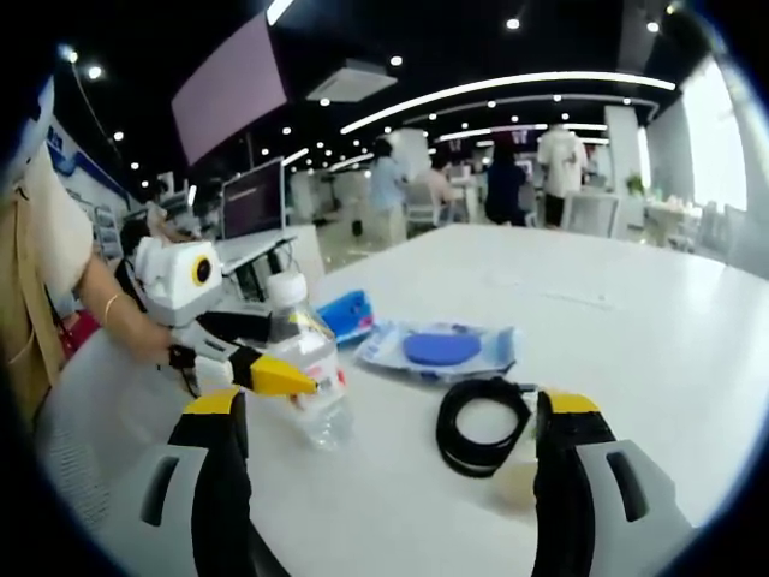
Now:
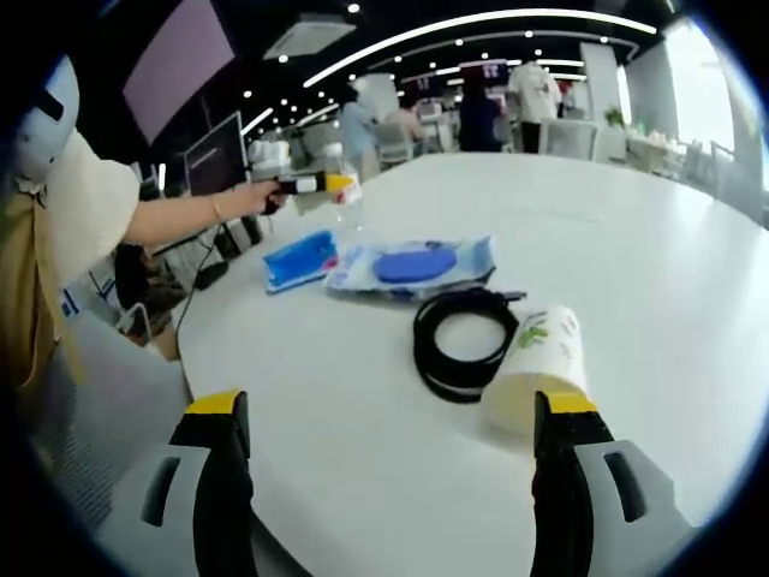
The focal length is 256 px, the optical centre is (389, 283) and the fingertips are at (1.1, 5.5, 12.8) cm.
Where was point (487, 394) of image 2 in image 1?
[499, 474]
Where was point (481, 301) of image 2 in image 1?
[500, 389]
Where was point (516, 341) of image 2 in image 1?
[528, 434]
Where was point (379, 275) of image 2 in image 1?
[408, 355]
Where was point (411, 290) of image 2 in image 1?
[438, 374]
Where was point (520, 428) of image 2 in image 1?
[526, 502]
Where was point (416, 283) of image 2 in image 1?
[443, 367]
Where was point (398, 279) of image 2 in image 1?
[426, 361]
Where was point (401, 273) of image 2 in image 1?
[429, 355]
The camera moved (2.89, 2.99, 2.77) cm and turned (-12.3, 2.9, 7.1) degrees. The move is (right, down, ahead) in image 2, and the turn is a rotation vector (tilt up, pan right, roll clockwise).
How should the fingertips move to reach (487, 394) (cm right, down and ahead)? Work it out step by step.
Match in image 1: (499, 474)
Lens distortion: too large to triangulate
Depth ≈ 13.9 cm
Right of the camera ≈ 6.0 cm
Down from the camera ≈ 6.9 cm
Offset = (right, down, depth) - fingertips = (6.0, 6.9, 13.9) - (1.1, 5.5, 12.8) = (4.9, 1.4, 1.1) cm
Would closing now pinch that exact spot? maybe
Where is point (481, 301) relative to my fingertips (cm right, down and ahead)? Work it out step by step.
Match in image 1: (500, 389)
Lens distortion: too large to triangulate
Depth ≈ 23.9 cm
Right of the camera ≈ 8.9 cm
Down from the camera ≈ 1.7 cm
Offset = (right, down, depth) - fingertips = (8.9, 1.7, 23.9) - (1.1, 5.5, 12.8) = (7.8, -3.8, 11.1) cm
Would closing now pinch that exact spot? no
